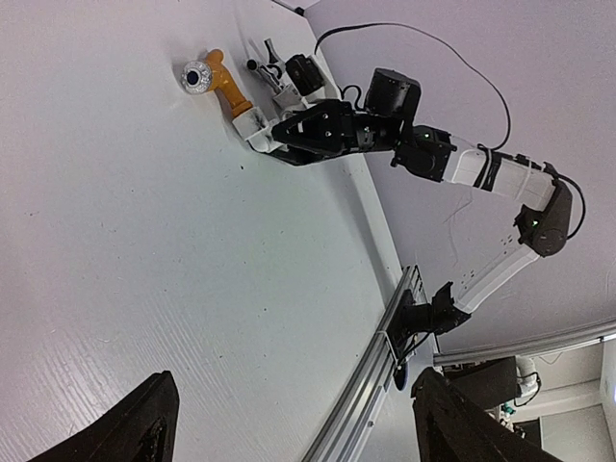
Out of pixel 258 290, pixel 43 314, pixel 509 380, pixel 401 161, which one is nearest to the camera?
pixel 43 314

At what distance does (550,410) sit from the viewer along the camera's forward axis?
3.820 metres

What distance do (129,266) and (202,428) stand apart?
15.6 cm

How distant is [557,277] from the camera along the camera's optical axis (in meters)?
0.644

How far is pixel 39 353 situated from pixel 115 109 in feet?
0.691

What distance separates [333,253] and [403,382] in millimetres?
343

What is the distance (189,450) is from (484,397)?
1.623 m

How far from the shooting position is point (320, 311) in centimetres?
44.7

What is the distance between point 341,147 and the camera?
1.241 feet

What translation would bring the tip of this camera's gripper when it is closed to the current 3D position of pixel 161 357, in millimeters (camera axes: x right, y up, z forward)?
(-113, -56, 142)

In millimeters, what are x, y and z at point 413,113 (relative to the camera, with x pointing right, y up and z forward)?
(153, 151, 407)

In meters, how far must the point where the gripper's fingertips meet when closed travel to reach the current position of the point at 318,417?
0.349

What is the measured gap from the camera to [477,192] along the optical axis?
69.7 cm

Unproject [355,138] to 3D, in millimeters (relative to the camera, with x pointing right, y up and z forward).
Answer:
(69, 108, 394)

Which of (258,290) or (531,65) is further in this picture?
(531,65)

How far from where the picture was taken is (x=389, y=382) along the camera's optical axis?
22.07 inches

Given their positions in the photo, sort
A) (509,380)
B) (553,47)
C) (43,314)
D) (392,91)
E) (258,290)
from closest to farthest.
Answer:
(43,314) → (258,290) → (392,91) → (553,47) → (509,380)

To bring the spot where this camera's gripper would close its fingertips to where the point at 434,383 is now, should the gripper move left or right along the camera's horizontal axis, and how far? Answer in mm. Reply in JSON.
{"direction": "right", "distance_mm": 40}

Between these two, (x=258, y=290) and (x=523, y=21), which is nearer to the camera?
(x=258, y=290)

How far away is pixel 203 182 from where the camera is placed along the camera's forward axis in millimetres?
325

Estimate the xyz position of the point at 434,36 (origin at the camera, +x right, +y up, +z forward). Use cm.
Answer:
(31.4, 44.1, 63.4)

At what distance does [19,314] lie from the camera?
15.3 centimetres

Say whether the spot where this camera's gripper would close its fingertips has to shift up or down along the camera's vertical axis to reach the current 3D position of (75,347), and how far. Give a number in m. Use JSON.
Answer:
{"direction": "down", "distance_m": 0.034}

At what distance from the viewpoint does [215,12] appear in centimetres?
40.9

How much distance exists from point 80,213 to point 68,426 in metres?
0.156

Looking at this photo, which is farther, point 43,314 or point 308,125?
point 308,125

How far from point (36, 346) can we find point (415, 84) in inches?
18.91
